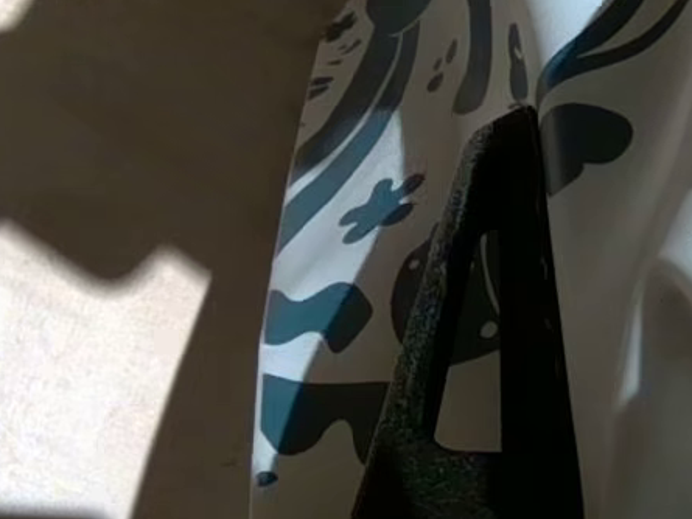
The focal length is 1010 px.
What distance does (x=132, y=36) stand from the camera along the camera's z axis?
0.247 m

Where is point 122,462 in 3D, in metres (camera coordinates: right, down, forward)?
(-0.046, 0.042, 0.221)

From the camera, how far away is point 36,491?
214mm

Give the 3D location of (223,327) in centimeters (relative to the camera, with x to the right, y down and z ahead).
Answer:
(-2.7, 1.5, 23.6)

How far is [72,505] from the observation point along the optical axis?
21.6cm

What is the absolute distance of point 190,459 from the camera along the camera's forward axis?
22.6 centimetres

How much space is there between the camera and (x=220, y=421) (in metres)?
0.231

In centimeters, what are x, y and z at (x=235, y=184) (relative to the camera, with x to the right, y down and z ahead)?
(-2.6, -1.9, 24.6)

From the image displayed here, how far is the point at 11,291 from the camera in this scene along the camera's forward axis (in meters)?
0.222

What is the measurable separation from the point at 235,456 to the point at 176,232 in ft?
0.173

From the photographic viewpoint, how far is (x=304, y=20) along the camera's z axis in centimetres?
26.5

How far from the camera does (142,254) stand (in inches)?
9.20

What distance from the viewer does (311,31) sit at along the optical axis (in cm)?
26.4
